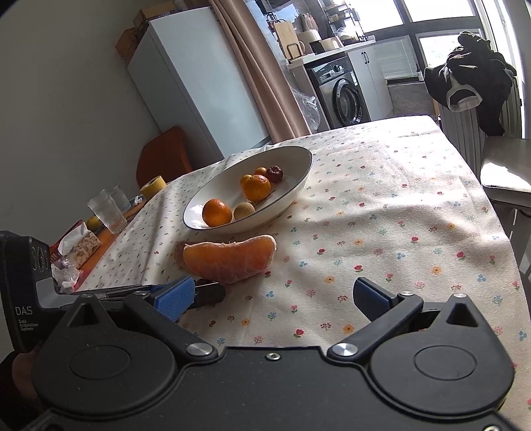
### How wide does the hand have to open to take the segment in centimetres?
Around 4.0 cm across.

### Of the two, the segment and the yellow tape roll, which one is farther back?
I'd go with the yellow tape roll.

